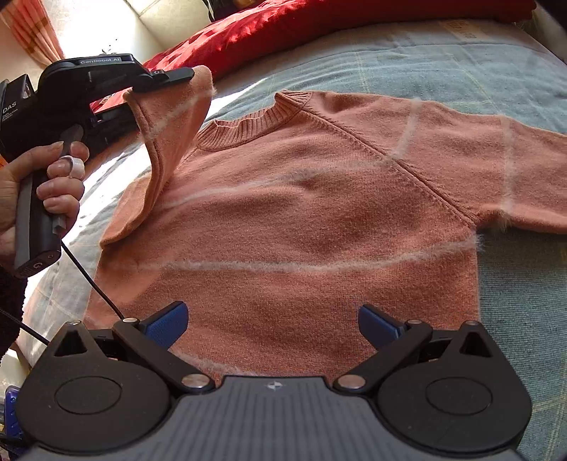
depth reading for the pale blue bed cover at (425, 67) (inches) = 10.3
the salmon-pink knit sweater at (301, 220) z distance from camera (inches) = 8.5
pixel (476, 388) distance from lens (inches) = 1.7
greater camera distance (pixel (201, 226), pixel (442, 286)) = pixel (201, 226)
pixel (462, 125) distance to camera (inches) = 7.6
nearest pick (pixel (178, 178), pixel (252, 24)) = pixel (178, 178)
pixel (478, 138) z distance from camera (inches) = 6.8
